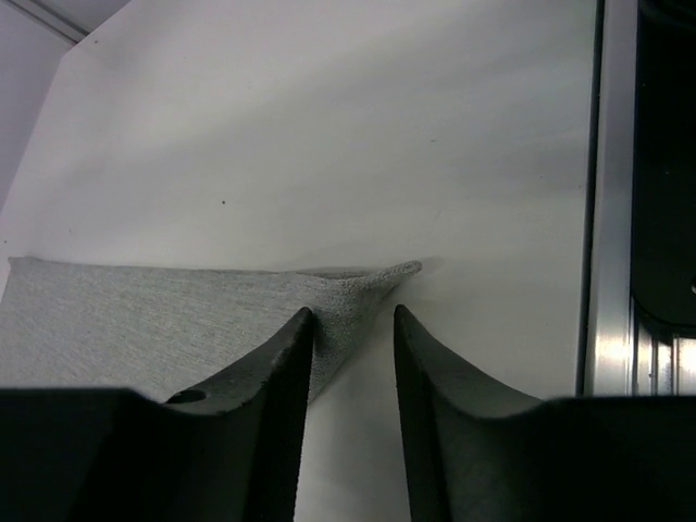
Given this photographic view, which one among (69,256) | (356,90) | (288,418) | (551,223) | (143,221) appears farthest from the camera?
(69,256)

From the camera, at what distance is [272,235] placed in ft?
0.700

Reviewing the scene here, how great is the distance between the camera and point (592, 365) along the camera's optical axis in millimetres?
116

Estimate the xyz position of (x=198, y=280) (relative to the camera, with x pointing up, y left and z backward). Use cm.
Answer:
(-0.9, 8.7, -23.9)

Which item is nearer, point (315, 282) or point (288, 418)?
point (288, 418)

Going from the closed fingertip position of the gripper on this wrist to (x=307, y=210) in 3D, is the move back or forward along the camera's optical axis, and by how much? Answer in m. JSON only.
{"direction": "forward", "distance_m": 0.055}

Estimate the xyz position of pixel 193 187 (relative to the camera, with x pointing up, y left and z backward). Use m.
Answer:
(0.049, 0.105, -0.277)

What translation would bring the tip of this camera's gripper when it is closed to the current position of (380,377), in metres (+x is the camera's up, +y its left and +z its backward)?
(-0.023, -0.011, -0.004)

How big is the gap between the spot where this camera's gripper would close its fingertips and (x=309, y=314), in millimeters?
14

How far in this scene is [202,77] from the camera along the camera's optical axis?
1.051 feet

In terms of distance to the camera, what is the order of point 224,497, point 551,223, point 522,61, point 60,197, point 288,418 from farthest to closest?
1. point 60,197
2. point 522,61
3. point 551,223
4. point 288,418
5. point 224,497

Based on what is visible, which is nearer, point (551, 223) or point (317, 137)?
point (551, 223)

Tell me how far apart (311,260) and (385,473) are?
9.2 cm

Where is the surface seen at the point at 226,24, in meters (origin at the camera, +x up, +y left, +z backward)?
(0.183, 0.098, -0.325)

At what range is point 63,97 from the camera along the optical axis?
563 mm

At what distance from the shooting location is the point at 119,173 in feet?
1.178

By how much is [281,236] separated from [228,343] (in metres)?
0.058

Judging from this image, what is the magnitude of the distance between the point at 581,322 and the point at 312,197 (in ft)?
0.422

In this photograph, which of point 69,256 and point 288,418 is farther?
point 69,256

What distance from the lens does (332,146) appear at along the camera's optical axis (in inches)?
8.18

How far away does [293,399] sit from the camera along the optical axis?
109mm

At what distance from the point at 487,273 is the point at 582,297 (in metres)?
0.030

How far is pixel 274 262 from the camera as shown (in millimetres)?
206

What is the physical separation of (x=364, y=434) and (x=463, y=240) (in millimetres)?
77

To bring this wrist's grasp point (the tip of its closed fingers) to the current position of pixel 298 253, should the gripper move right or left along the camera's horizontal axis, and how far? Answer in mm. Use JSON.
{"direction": "left", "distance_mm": 24}

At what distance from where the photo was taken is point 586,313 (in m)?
0.121
